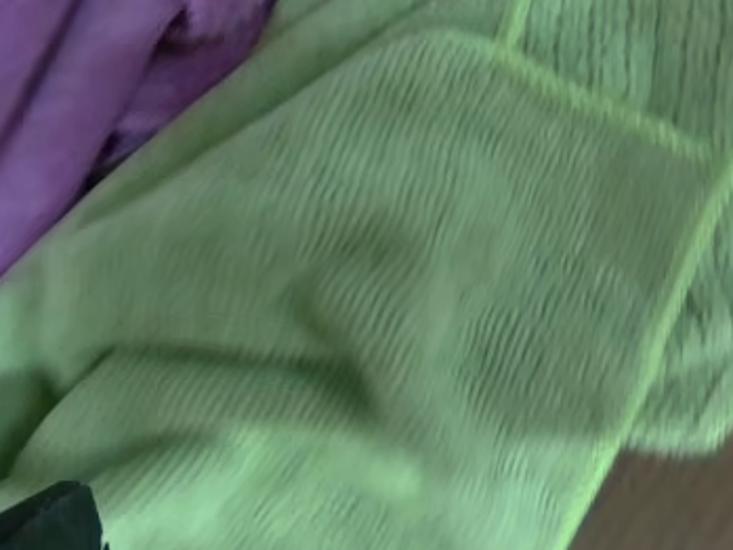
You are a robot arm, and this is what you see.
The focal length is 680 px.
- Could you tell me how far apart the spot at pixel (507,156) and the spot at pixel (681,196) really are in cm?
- 3.7 cm
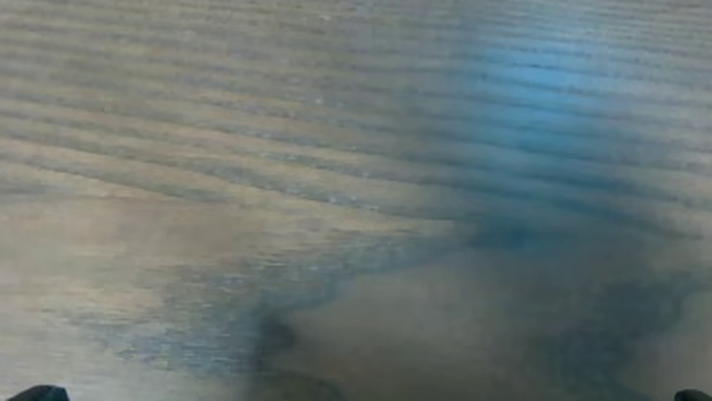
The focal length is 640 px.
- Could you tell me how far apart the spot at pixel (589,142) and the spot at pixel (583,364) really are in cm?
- 6.4 cm
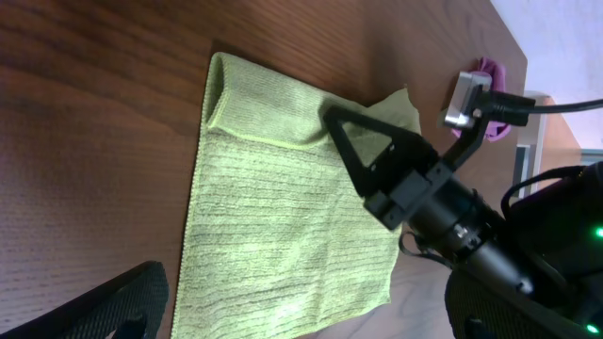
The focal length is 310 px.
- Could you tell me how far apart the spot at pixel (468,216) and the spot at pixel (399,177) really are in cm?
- 5.8 cm
